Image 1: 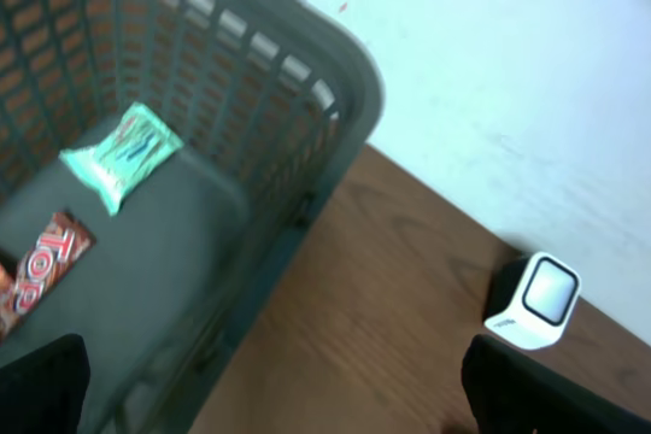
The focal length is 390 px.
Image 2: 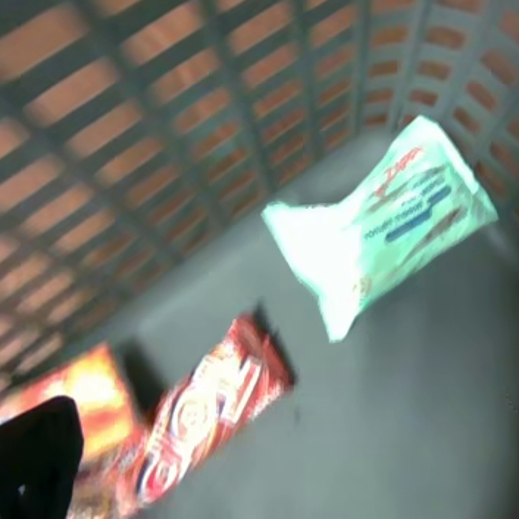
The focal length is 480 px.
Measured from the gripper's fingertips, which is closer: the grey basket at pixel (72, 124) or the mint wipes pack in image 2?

the grey basket

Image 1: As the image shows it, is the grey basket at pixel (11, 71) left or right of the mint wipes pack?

left

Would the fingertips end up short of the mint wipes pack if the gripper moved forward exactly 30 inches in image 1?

no

